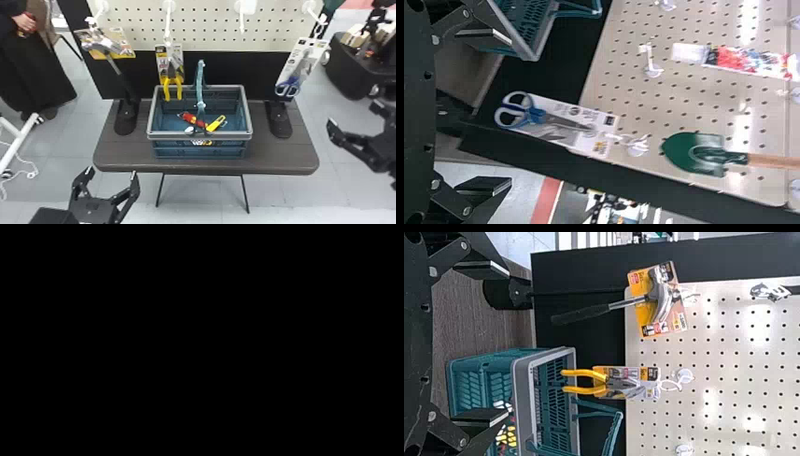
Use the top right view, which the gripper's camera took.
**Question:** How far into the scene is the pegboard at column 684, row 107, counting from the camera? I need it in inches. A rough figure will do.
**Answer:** It's 16 inches away.

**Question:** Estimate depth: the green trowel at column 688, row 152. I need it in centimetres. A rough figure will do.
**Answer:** Estimated at 29 centimetres.

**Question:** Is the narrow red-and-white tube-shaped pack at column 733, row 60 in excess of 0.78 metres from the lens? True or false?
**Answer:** false

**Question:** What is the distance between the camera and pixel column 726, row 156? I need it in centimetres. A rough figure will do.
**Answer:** 29 centimetres, roughly.

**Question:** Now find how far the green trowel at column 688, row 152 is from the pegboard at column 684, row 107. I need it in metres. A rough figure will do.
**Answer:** Close to 0.14 metres.

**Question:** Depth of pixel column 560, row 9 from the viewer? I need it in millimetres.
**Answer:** Pixel column 560, row 9 sits about 538 millimetres away.

